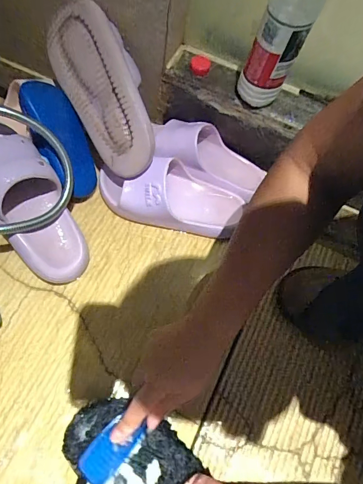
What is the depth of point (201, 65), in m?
0.534
